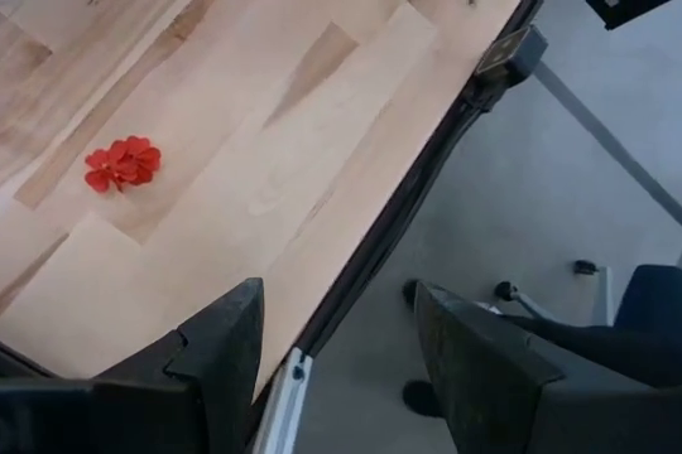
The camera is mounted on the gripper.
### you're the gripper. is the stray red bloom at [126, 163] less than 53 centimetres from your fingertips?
Yes

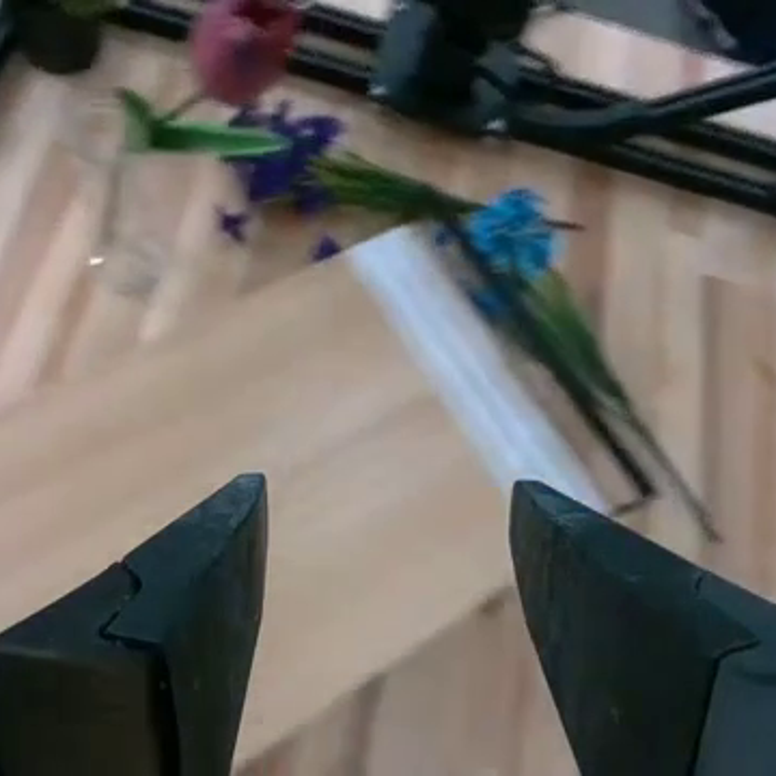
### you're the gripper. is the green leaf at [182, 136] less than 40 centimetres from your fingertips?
Yes

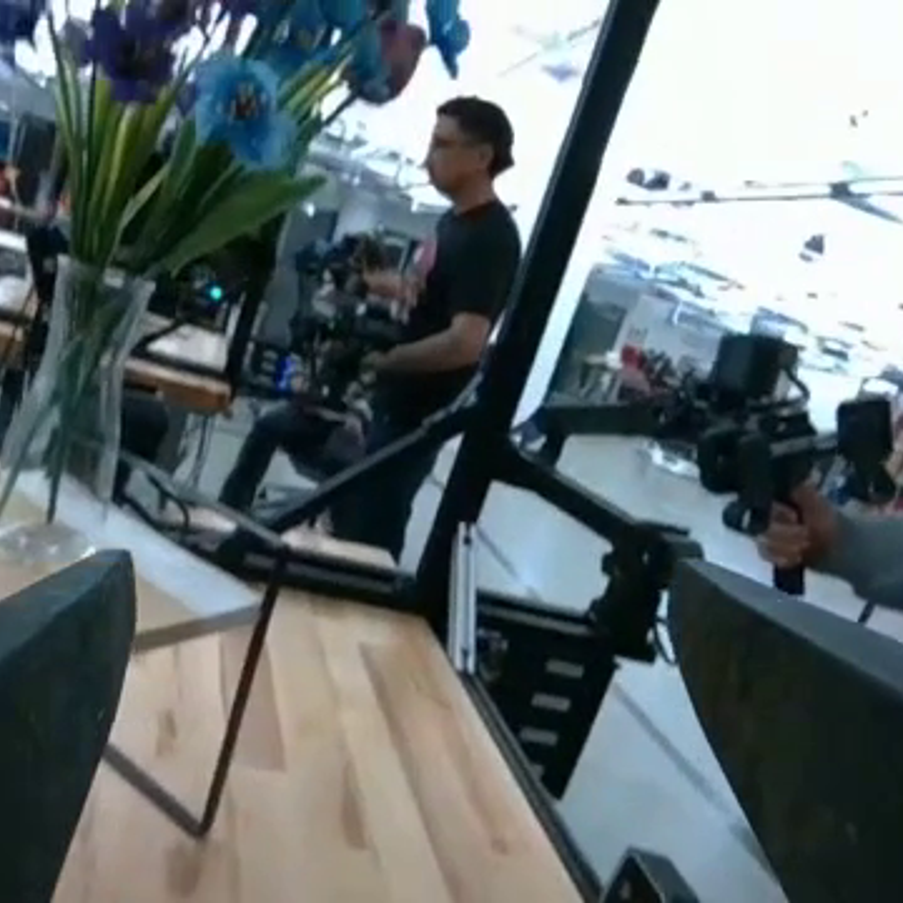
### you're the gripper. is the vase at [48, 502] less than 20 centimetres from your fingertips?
No

